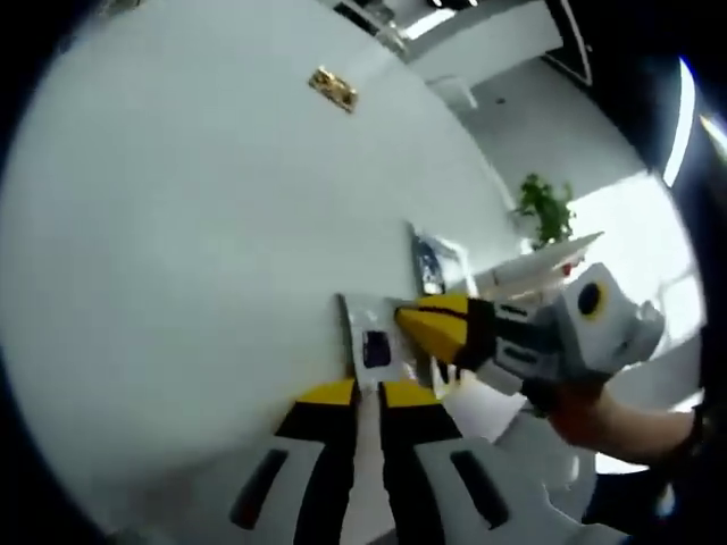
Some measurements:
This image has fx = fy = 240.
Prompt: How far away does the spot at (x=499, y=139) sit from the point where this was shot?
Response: From the viewpoint of this photo, the spot at (x=499, y=139) is 2.410 meters away.

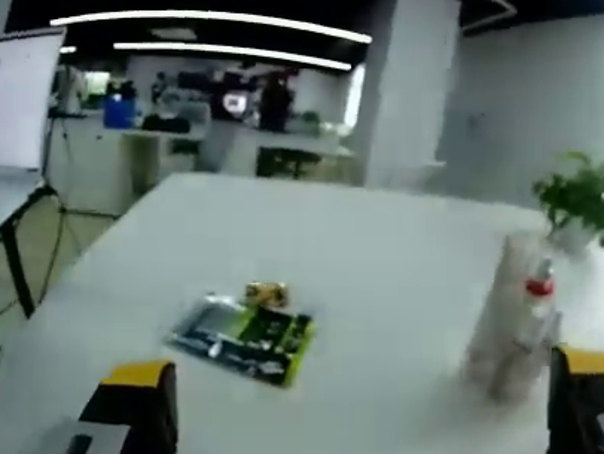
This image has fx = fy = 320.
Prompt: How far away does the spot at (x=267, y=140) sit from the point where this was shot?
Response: From the viewpoint of this photo, the spot at (x=267, y=140) is 2.704 meters away.

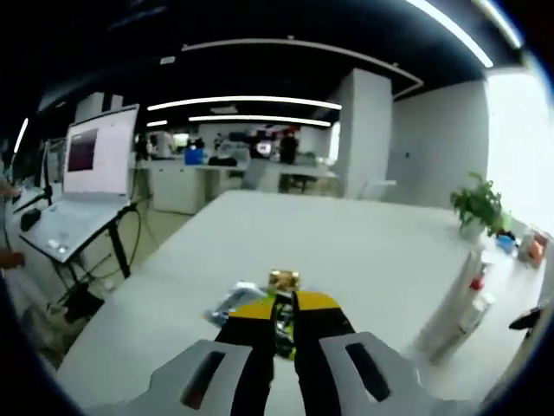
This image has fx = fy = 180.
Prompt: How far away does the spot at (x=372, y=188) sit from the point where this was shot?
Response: From the viewpoint of this photo, the spot at (x=372, y=188) is 1.172 meters away.

